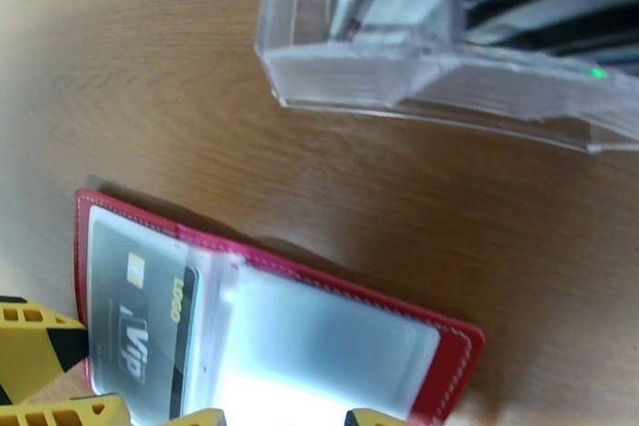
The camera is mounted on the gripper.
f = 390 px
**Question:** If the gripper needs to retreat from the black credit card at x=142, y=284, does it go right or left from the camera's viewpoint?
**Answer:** right

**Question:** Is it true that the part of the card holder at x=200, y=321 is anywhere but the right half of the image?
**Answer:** yes

